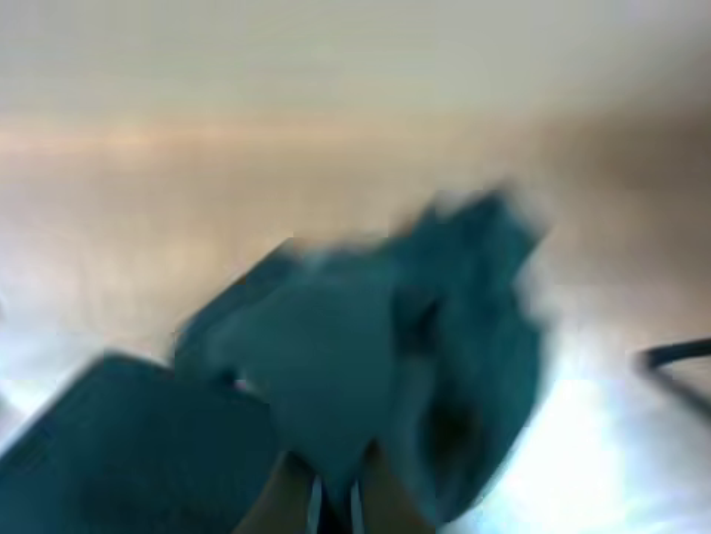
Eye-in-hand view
Of the point at (126, 120) and the point at (671, 36), the one sitting further away is the point at (671, 36).
For the point at (677, 413) versus the point at (48, 187), the deeper object is the point at (677, 413).
Checking the point at (498, 508) against the point at (691, 476), the one with less depth is the point at (498, 508).
The distance from the camera to the point at (332, 206) is 50.5 cm.
The direct distance between the point at (498, 508) and the point at (691, 476) works out to 22.2 cm.
The straight-line distance between the point at (48, 187) and the point at (332, 206) is 26.7 cm.
